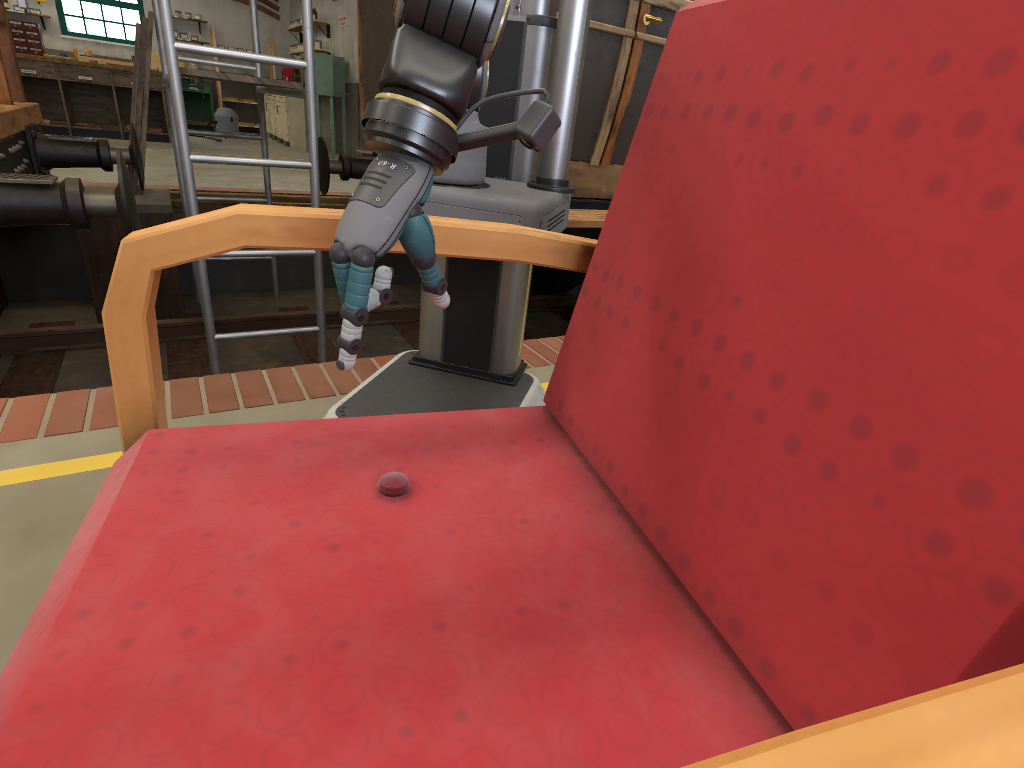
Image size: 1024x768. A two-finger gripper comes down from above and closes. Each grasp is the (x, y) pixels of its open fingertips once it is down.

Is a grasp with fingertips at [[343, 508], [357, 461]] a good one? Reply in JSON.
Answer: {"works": false, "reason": "misses"}

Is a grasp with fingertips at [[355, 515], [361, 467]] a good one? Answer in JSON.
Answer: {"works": false, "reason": "misses"}

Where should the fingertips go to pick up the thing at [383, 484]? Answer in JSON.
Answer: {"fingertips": [[351, 488], [433, 488]]}

